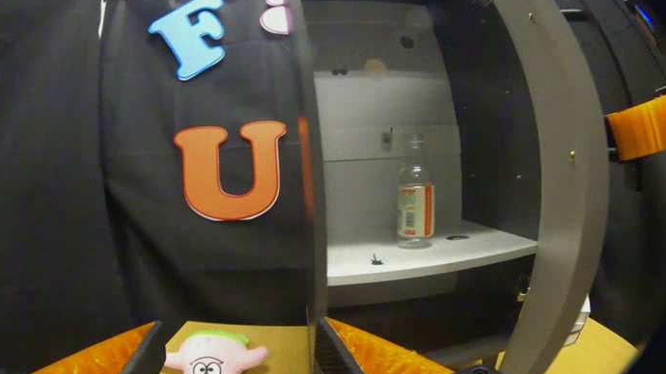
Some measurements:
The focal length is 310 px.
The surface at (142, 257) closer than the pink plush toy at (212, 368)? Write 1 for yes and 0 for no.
0
